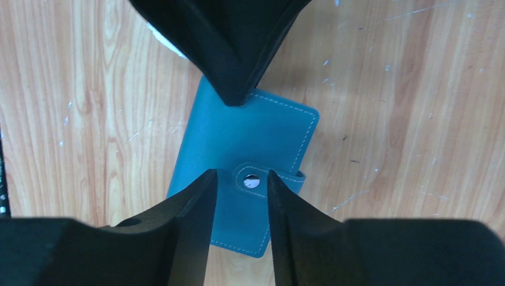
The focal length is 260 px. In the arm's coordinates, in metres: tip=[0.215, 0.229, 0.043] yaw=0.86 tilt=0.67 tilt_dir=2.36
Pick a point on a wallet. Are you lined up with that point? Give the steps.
Wallet: pixel (246, 140)
Spot straight below the gripper: (240, 173)
Error right in the image ≈ 0.004 m
Error up in the image ≈ 0.019 m
Image right, in the arm's axes = (cos(yaw), sin(yaw)) = (cos(0.86), sin(0.86)) = (0.652, 0.758)
Image up, in the arm's axes = (-sin(yaw), cos(yaw)) = (-0.758, 0.652)
Move = error right × image right + error up × image up = 0.004 × (0.652, 0.758) + 0.019 × (-0.758, 0.652) = (-0.012, 0.015) m
Target = tip + move = (0.215, 0.229) + (-0.012, 0.015) = (0.203, 0.244) m
Distance to move = √((-0.012)² + 0.015²) = 0.019 m
Lined up (within 0.02 m)? 0.019 < 0.02, so yes
